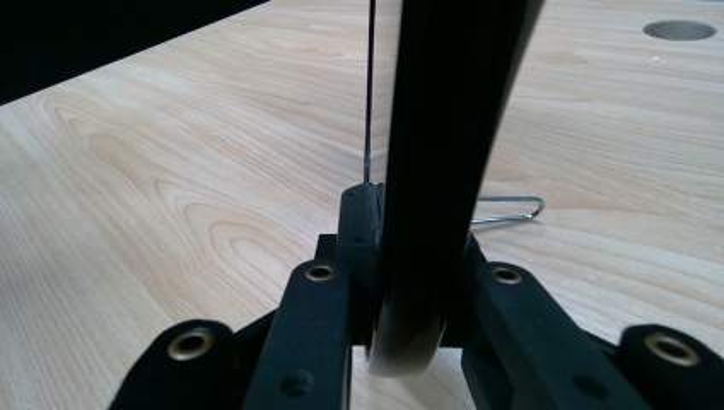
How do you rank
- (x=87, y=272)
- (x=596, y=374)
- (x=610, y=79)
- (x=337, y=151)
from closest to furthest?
(x=596, y=374) < (x=87, y=272) < (x=337, y=151) < (x=610, y=79)

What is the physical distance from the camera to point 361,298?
0.080m

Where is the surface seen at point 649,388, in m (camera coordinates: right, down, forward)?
(0.041, 0.026, 0.052)

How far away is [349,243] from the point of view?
87 mm

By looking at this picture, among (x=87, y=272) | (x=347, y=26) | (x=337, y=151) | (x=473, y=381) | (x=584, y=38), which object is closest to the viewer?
(x=473, y=381)

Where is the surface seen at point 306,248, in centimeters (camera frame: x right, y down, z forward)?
(-2.8, 2.2, 18.8)

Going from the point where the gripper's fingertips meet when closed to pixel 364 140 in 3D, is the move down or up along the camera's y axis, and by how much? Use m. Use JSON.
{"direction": "up", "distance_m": 0.050}

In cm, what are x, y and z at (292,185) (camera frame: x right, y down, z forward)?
(-4.2, -1.2, 22.8)

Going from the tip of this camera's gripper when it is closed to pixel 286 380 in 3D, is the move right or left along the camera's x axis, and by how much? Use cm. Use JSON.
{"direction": "left", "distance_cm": 1.9}

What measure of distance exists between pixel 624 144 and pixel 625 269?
0.096m

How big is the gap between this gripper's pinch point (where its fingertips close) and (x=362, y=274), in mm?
33

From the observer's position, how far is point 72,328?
171 mm

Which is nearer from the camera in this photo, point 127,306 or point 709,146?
point 127,306

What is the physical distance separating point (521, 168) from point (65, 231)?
0.277 metres

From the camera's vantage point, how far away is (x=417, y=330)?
2.89 inches

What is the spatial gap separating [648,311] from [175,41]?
58.3cm

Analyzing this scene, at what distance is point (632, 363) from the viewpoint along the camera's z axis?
0.183 ft

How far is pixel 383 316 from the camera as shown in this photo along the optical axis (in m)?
0.074

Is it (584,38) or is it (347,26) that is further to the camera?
(347,26)

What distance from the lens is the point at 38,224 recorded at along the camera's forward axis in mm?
236

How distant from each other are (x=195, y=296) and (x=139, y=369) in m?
0.131

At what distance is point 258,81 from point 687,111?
0.335 metres

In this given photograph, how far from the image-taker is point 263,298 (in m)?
0.169

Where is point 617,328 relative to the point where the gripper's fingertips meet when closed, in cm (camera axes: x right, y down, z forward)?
(8.6, 3.9, 2.4)

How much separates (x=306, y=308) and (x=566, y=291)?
0.128 meters

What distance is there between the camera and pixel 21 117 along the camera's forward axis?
37.9cm

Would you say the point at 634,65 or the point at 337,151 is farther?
the point at 634,65
